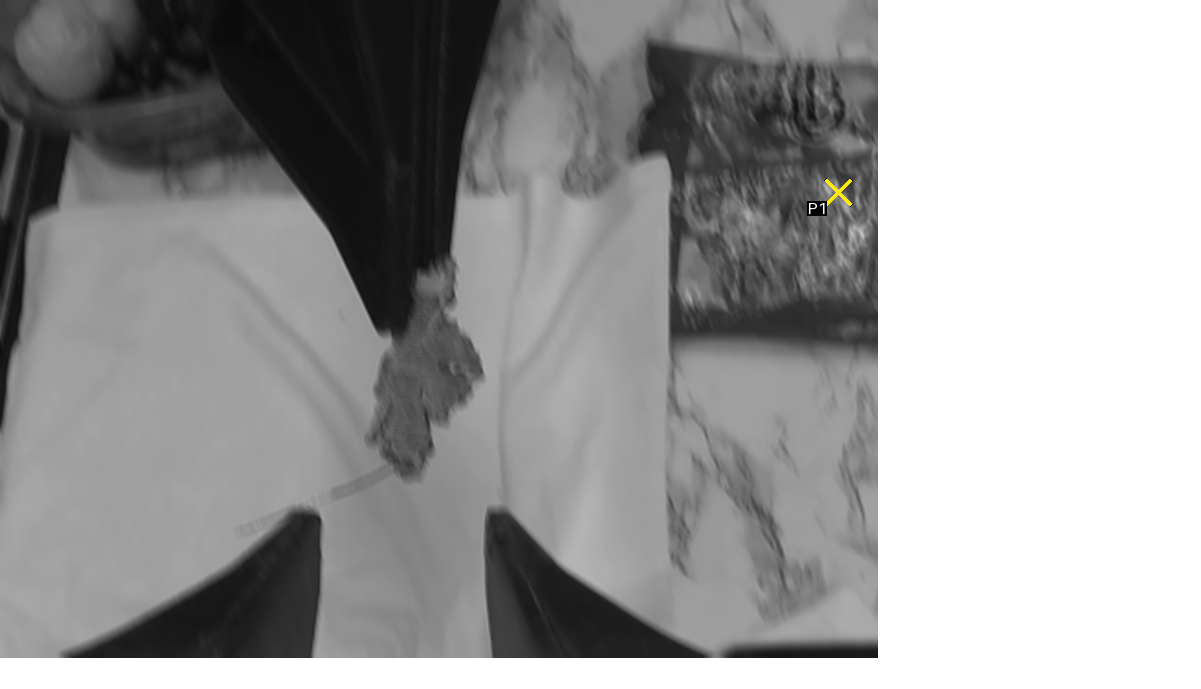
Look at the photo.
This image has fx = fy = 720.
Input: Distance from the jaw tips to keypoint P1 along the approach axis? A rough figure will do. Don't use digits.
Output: Two hundred ninety-six millimetres
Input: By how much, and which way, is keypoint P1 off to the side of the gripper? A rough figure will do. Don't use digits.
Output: Right: two hundred forty-nine millimetres
